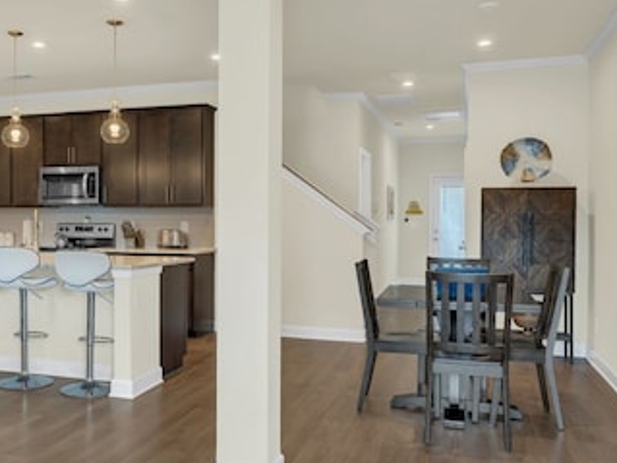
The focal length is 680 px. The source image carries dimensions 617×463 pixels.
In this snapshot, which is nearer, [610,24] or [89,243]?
[610,24]

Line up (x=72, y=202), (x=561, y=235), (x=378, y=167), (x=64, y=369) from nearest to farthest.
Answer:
(x=64, y=369), (x=561, y=235), (x=72, y=202), (x=378, y=167)

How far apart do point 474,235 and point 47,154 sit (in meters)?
4.84

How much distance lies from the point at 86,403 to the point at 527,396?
10.1 ft

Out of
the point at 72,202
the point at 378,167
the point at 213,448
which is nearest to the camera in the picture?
the point at 213,448

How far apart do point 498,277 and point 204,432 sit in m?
1.84

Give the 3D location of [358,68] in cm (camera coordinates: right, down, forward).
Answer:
(46, -161, 694)

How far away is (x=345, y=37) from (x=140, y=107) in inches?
111

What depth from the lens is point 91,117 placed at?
298 inches

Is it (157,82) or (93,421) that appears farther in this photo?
(157,82)

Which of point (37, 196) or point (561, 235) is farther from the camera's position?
point (37, 196)

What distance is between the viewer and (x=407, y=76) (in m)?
7.38

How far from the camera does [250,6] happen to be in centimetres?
309

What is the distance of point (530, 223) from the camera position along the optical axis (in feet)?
21.0

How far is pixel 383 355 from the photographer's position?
21.2 ft

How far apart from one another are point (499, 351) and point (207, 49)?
144 inches

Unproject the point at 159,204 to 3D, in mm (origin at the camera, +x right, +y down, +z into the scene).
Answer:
(-1677, -304, 7420)

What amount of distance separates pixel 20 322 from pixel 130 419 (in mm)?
1569

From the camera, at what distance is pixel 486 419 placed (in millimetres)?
4488

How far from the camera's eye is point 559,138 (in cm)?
663

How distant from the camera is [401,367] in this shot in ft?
19.5

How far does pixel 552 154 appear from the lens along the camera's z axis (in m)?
6.63

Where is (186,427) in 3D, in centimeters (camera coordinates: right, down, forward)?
(-74, 118, 398)
